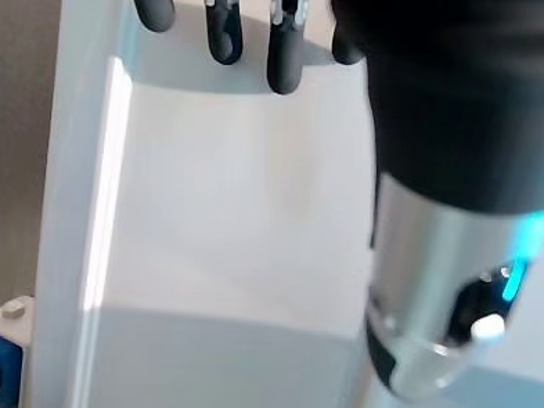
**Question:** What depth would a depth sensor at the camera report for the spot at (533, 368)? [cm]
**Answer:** 16.4 cm

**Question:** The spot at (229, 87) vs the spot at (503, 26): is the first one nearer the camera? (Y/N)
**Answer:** N

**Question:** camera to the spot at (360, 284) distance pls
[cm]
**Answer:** 17.4 cm

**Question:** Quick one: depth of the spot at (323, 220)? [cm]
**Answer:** 17.2 cm

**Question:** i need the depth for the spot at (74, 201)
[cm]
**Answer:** 20.0 cm

